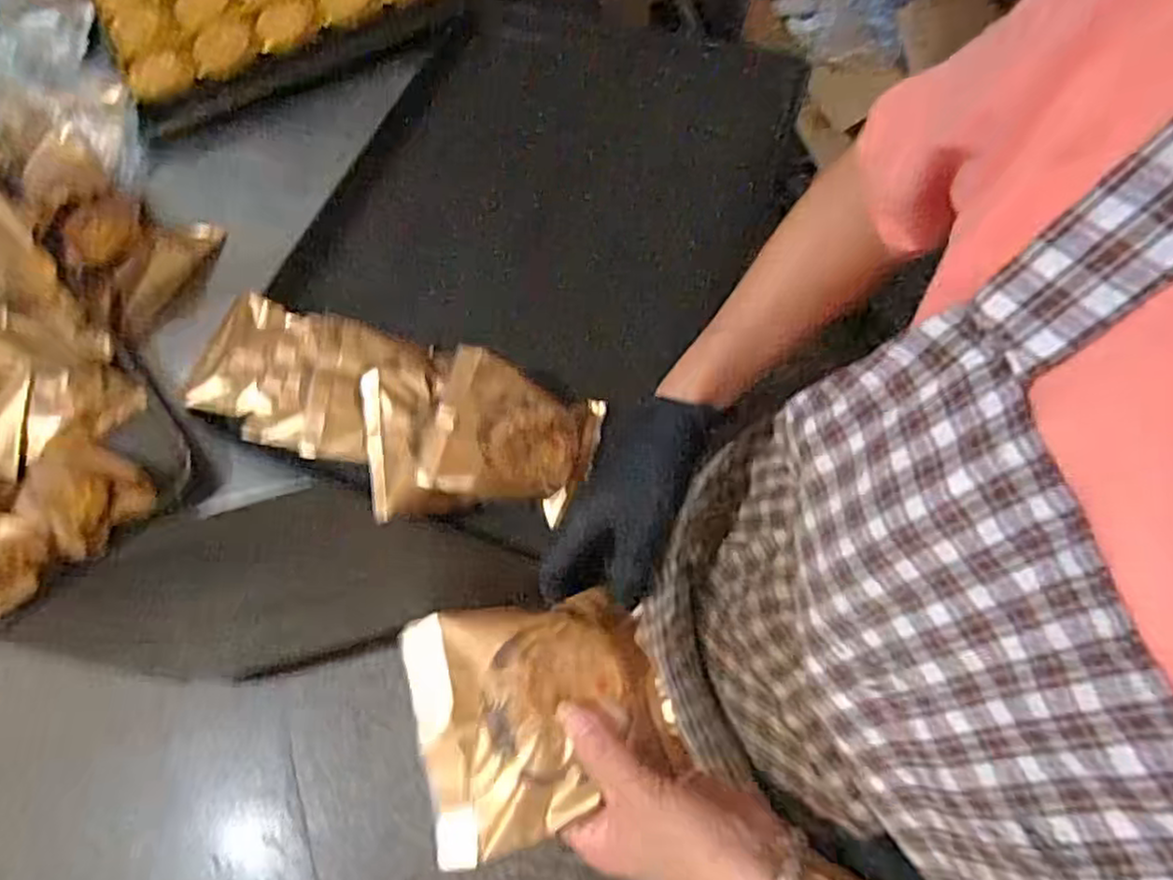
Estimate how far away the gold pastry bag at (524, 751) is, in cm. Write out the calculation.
Edges: (420, 758), (672, 713)
Physical size: about 13.4 cm
Size in the image = sqrt((672 - 420)^2 + (758 - 713)^2) = 256 px
Focal length: about 710 px
Depth = focal length * physical size / size in the image = 710 * 13.4 / 256 = 37.2 cm
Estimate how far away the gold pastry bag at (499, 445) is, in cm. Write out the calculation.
Edges: (435, 394), (599, 439)
Physical size: about 13.7 cm
Size in the image = sqrt((599 - 435)^2 + (439 - 394)^2) = 170 px
Depth = focal length * physical size / size in the image = 710 * 13.7 / 170 = 57.2 cm
